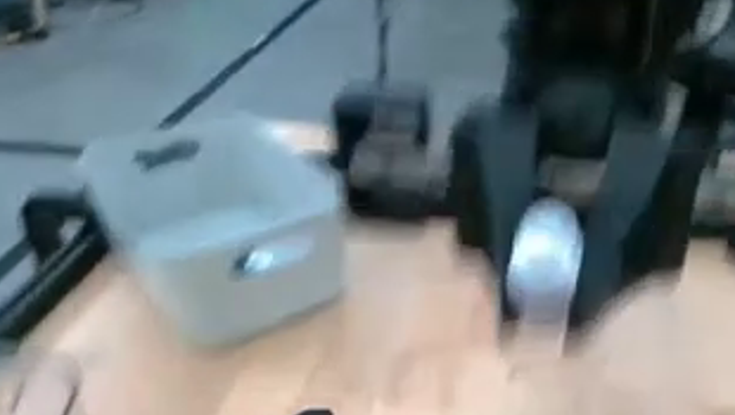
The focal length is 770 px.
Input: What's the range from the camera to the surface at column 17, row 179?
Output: approximately 2820 millimetres
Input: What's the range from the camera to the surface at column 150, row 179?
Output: approximately 655 millimetres
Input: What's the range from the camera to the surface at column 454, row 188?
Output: approximately 271 millimetres
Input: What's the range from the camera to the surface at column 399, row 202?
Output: approximately 299 millimetres
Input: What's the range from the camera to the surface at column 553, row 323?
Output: approximately 201 millimetres
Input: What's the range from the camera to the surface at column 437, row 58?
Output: approximately 3414 millimetres
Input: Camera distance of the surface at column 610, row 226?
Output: approximately 226 millimetres
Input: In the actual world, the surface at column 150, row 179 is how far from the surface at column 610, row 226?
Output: approximately 494 millimetres
